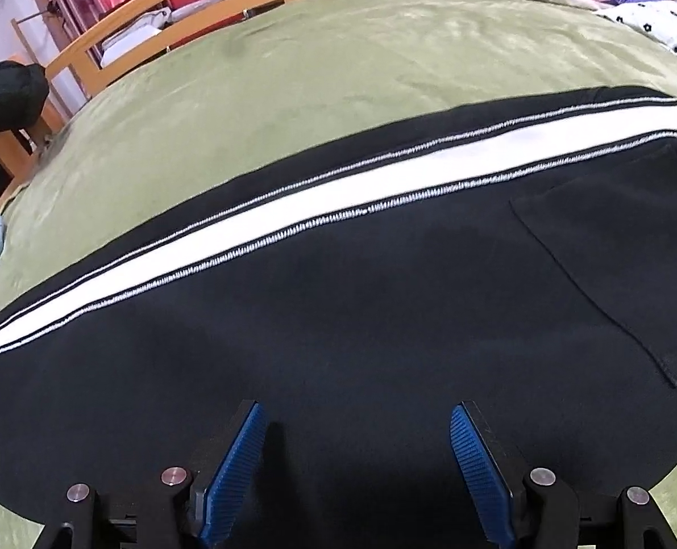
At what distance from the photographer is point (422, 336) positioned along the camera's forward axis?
15.8 cm

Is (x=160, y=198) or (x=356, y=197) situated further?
(x=160, y=198)

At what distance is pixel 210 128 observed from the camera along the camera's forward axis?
1.269 ft

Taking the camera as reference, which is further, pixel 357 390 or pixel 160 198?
pixel 160 198

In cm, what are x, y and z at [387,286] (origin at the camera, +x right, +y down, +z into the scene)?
(2.5, 0.6, 17.7)

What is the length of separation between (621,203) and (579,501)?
19.5cm

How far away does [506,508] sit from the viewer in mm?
59

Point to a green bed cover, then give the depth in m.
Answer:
(351,45), 0.458 m

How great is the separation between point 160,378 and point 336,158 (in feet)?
0.61

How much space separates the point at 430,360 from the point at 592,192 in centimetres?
15.6

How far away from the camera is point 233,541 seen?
0.402 ft

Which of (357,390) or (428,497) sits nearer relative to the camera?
(428,497)

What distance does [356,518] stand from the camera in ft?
0.39

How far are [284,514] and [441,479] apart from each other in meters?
0.07

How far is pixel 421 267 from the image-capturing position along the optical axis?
0.587 ft

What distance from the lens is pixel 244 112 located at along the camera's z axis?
0.39 meters

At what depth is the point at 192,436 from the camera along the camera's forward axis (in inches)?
6.21

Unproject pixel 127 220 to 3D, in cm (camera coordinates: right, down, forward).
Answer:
(-22.1, -6.3, 31.8)
